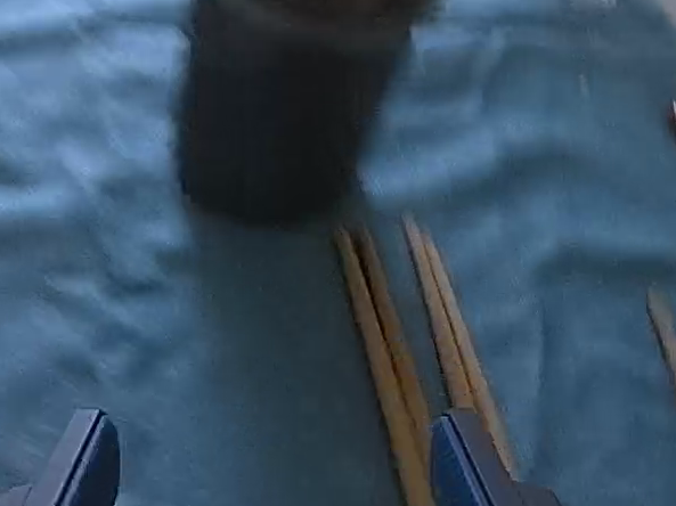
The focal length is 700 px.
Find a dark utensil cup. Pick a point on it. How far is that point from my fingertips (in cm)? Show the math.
Where the fingertips would meet: at (274, 426), depth ≈ 13.1 cm
Dark utensil cup: at (291, 72), depth ≈ 20.2 cm
Ahead = object depth − fingertip depth = 20.2 − 13.1 = 7.1 cm
Right of the fingertips ≈ 0.5 cm
Down from the fingertips ≈ -8.5 cm
Distance = √(ahead² + right² + down²) = √(7.1² + 0.5² + (-8.5)²) = 11.1 cm
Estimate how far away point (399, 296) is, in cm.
25.1
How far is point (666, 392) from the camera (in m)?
0.245
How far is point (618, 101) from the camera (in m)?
0.360
